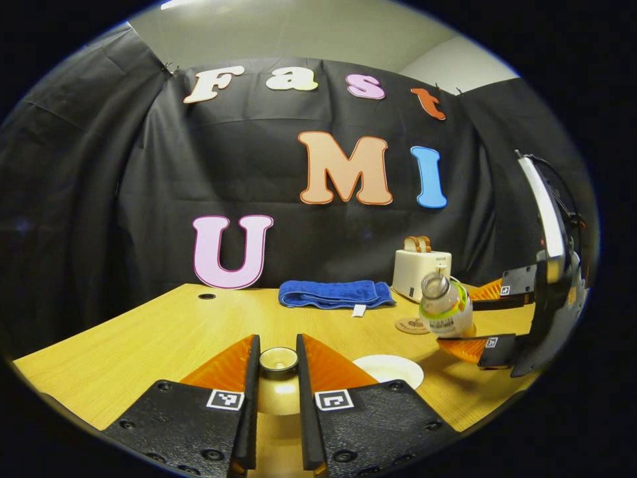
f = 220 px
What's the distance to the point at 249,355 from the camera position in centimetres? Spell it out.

eleven centimetres

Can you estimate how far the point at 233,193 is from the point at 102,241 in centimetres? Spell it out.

fifty-four centimetres

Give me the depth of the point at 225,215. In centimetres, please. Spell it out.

seventy-two centimetres

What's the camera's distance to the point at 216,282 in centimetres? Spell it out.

sixty-eight centimetres

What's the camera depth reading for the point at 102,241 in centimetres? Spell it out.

forty-four centimetres

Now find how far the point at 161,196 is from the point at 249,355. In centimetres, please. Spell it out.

eighty-two centimetres

